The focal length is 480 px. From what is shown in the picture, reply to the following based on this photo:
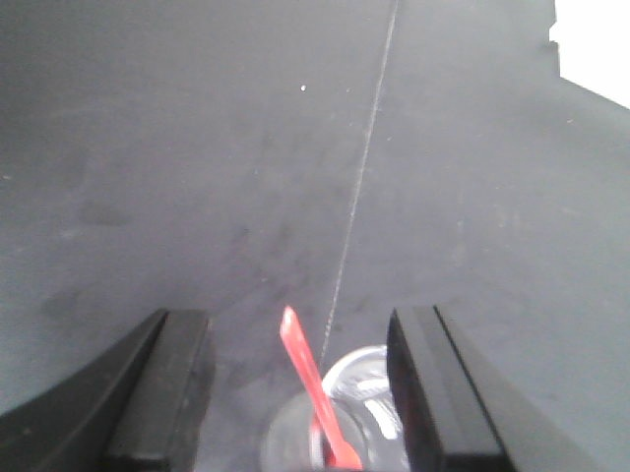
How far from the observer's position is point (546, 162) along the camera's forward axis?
0.352 m

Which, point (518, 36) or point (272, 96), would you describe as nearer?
point (272, 96)

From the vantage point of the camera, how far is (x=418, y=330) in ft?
0.337

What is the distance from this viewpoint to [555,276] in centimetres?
30.3

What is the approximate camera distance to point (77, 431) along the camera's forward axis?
66 millimetres

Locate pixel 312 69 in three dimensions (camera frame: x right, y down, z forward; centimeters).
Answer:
(0.5, -9.6, 32.3)

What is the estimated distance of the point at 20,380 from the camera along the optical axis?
7.41 inches

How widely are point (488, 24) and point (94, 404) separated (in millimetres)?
432

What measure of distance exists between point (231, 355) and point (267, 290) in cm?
3.6

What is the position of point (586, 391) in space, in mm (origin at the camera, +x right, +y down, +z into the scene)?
(156, 99, 270)

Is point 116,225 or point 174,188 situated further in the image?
point 174,188

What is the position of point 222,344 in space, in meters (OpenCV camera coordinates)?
(-0.037, 0.059, 0.220)

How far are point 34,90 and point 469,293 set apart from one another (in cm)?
25.7

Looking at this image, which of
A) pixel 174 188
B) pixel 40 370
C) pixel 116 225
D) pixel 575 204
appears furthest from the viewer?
pixel 575 204

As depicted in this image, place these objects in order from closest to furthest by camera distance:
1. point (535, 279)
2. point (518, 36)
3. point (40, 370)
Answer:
point (40, 370)
point (535, 279)
point (518, 36)

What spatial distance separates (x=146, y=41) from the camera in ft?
0.949

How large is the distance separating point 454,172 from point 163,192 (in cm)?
18.5

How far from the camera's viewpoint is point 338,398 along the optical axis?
0.223 metres

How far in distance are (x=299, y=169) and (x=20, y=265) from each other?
147 millimetres

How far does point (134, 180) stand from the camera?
0.802 feet

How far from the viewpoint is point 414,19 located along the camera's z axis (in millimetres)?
386

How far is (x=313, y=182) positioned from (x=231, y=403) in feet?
0.419
